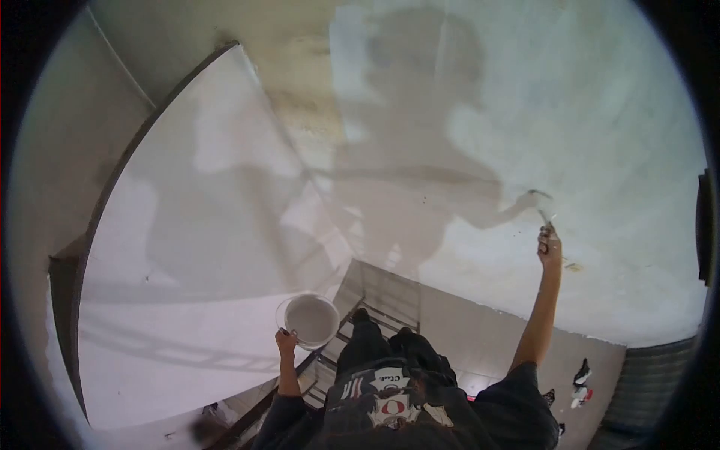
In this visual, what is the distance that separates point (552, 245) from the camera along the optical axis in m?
0.395

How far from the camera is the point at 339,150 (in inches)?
30.57

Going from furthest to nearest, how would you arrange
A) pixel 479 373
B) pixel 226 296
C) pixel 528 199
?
pixel 479 373 → pixel 226 296 → pixel 528 199

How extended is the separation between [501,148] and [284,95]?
0.634m

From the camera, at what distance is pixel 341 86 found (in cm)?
51.2

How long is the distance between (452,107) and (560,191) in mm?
373

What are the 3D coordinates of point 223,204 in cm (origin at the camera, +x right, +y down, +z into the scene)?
(-44.7, -8.0, 65.6)

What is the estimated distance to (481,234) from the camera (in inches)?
35.56

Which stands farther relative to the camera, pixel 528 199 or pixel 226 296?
pixel 226 296

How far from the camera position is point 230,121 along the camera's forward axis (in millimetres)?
551

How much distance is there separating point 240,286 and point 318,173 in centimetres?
60.0

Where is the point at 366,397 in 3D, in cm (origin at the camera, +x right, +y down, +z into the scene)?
(1.0, 29.1, 32.1)

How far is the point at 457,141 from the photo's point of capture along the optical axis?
1.771ft

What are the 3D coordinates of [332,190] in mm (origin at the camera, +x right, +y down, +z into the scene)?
(-137, -185, 1099)

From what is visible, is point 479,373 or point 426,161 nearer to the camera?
point 426,161

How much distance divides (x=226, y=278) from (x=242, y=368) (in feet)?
1.885

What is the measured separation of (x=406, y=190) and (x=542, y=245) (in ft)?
1.765

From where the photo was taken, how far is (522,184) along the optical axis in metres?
0.528

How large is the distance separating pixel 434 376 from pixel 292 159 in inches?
34.62

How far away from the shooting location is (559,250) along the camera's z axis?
385 mm

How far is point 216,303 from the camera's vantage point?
76.6 centimetres

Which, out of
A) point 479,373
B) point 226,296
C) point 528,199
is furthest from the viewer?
point 479,373
